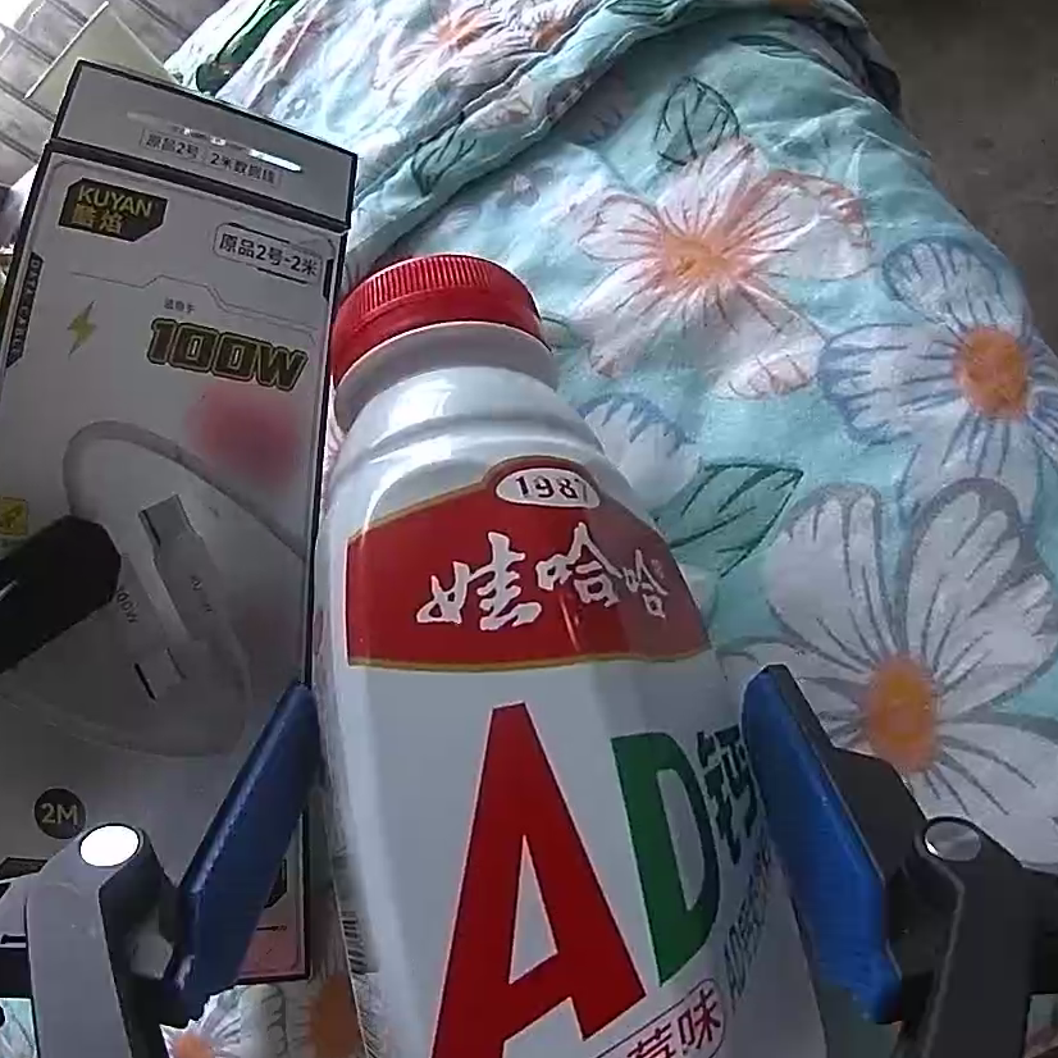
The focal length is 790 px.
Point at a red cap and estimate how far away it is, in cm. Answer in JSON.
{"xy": [401, 297], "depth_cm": 12.9}
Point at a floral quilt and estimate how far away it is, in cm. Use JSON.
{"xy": [579, 78], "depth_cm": 19.5}
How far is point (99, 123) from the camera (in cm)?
14.2
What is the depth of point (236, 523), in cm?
16.3
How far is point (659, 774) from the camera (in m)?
0.085
